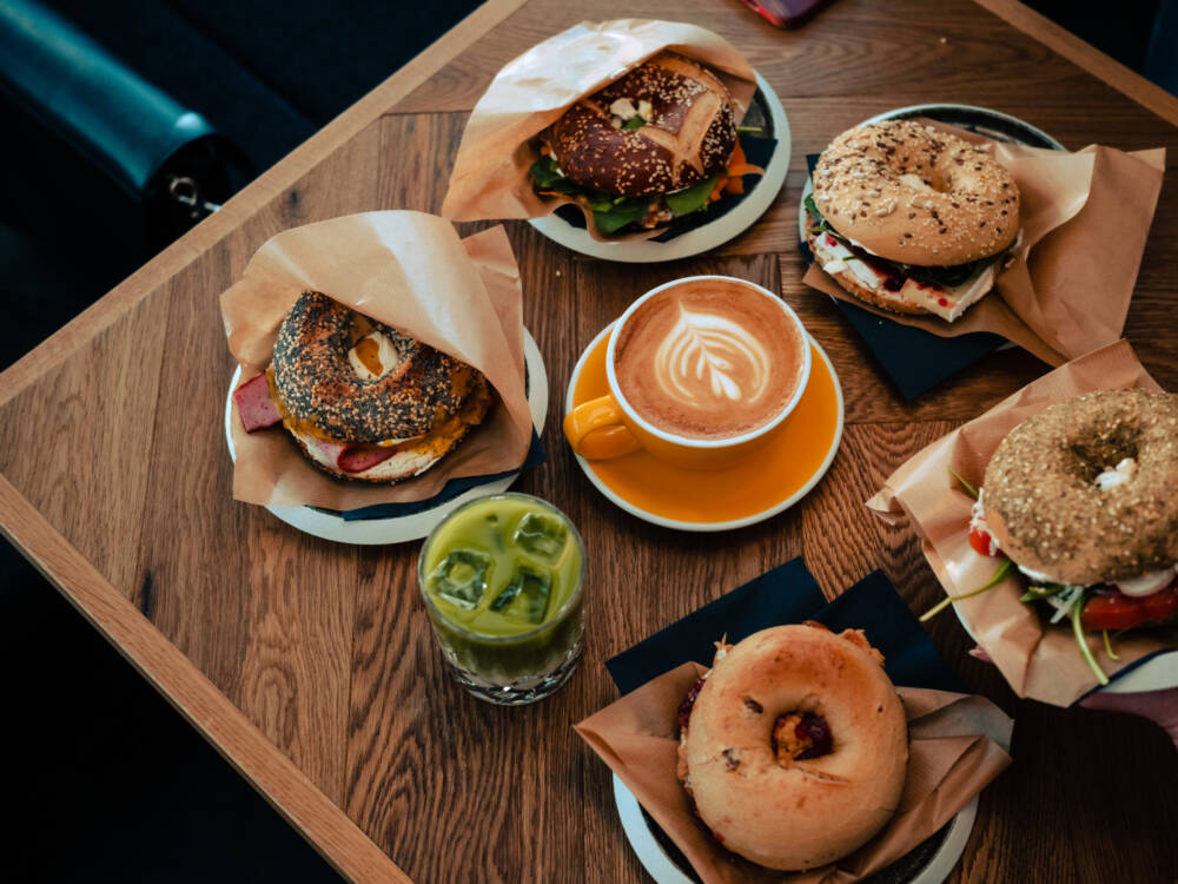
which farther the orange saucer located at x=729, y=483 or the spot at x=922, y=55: the spot at x=922, y=55
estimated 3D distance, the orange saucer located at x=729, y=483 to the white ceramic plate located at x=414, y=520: 0.181 meters
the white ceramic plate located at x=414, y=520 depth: 0.878 meters
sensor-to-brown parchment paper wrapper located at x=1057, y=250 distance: 0.918 meters
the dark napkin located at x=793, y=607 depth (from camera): 0.836 meters
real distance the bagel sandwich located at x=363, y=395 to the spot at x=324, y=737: 0.190 meters
